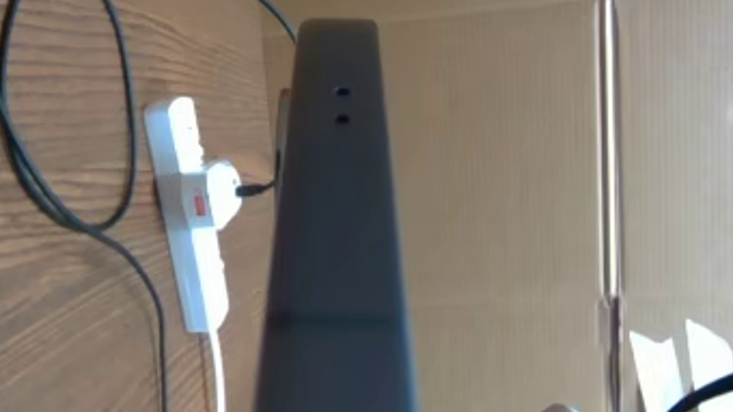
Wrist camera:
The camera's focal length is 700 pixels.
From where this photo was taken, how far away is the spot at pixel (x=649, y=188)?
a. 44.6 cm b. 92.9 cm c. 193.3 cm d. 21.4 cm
b. 92.9 cm
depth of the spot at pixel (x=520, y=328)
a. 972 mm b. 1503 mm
a. 972 mm
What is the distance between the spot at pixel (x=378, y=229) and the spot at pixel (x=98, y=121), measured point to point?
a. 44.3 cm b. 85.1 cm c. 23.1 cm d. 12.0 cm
a. 44.3 cm
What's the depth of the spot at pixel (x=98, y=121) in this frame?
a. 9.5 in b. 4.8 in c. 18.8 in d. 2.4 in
c. 18.8 in
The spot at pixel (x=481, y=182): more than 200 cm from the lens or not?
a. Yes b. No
b. No
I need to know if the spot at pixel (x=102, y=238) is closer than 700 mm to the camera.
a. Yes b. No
a. Yes
